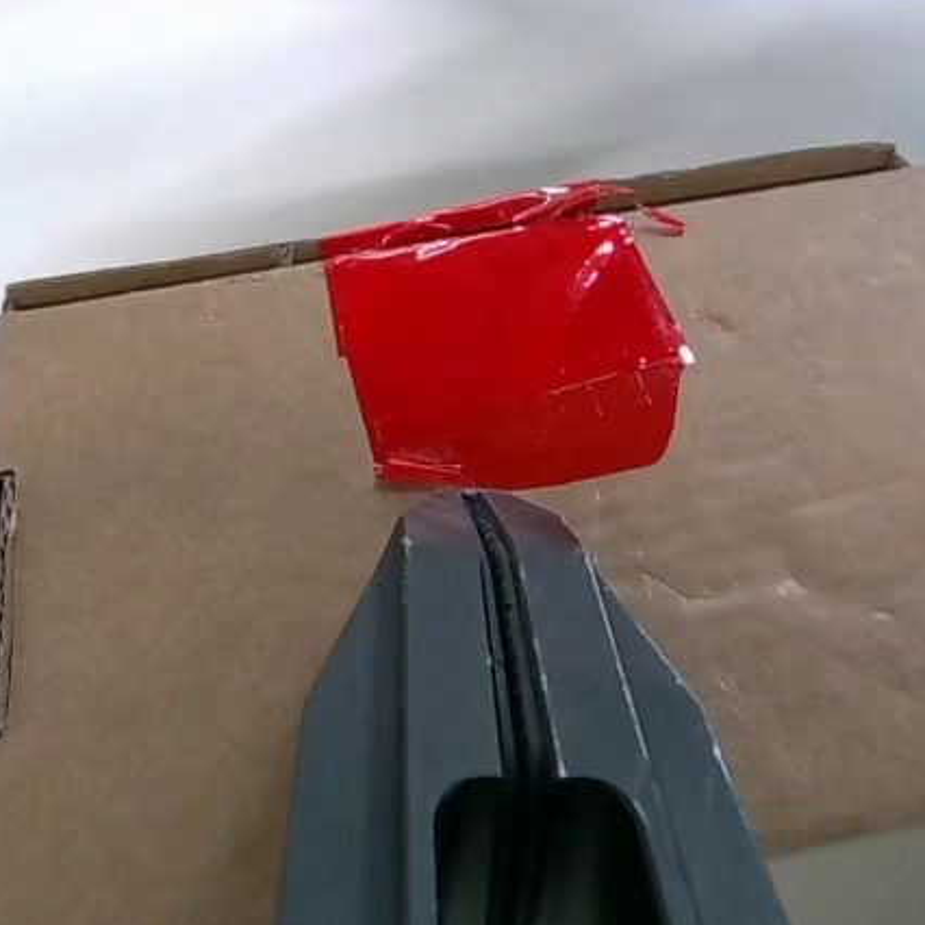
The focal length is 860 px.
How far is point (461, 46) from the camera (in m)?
0.27
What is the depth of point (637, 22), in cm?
27.5
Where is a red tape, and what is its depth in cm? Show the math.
Location: (517, 355)
Edges: (351, 379), (668, 311)
Span in the image = sqrt((668 - 351)^2 + (379 - 311)^2) = 324 px
Physical span: about 4.6 cm
Depth = focal length * physical span / span in the image = 860 * 4.6 / 324 = 12.2 cm
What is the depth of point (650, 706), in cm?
6.3
